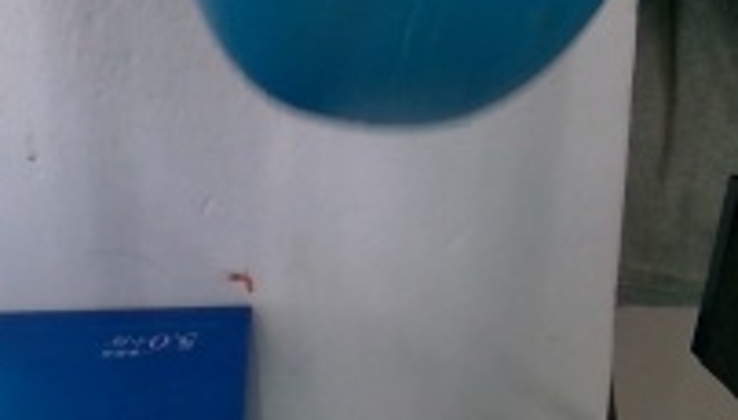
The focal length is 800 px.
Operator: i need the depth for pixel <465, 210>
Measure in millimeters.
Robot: 309 millimeters
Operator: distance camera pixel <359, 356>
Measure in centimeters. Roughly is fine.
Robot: 32 centimeters
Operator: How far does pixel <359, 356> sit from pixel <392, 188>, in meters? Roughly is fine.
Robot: 0.07 meters
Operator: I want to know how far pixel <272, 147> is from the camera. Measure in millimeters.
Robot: 293 millimeters
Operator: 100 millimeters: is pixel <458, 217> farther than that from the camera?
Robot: Yes
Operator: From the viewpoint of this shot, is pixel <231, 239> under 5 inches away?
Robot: No
